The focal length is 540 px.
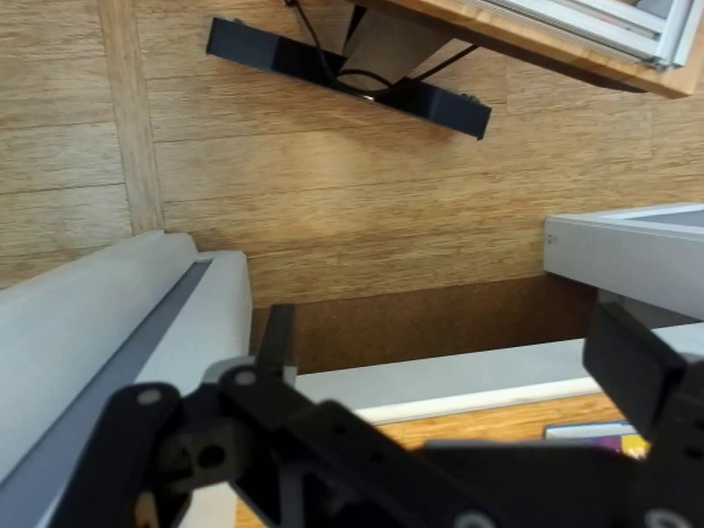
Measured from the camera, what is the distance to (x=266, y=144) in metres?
1.258

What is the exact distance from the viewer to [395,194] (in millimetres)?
1339

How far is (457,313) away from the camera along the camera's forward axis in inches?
55.95

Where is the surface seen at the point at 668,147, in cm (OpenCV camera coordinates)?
(83.9, -31.1, 145.3)

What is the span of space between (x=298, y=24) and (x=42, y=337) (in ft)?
3.223

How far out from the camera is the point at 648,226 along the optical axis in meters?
1.081

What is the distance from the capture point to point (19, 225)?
1186 mm

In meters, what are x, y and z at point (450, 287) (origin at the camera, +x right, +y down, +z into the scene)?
(0.256, 0.062, 1.407)

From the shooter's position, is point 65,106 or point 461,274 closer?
point 65,106

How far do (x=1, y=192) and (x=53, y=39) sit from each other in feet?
1.150

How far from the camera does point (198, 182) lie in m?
1.244

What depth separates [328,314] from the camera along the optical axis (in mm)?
1356

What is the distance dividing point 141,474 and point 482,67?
54.65 inches

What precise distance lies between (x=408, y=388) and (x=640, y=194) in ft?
3.616

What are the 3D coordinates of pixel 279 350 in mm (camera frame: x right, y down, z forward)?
(-18, 21, 130)

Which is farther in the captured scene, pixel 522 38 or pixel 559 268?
pixel 559 268

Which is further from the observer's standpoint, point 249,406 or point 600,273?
point 600,273

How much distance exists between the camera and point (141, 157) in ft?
3.971

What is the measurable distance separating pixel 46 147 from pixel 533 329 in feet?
4.188

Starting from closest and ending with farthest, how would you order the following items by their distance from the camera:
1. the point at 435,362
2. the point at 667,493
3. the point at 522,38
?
the point at 667,493
the point at 522,38
the point at 435,362

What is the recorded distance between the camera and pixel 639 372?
5.23 inches

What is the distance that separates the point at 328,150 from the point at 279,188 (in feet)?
0.490

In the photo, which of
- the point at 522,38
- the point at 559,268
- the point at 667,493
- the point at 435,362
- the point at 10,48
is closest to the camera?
the point at 667,493
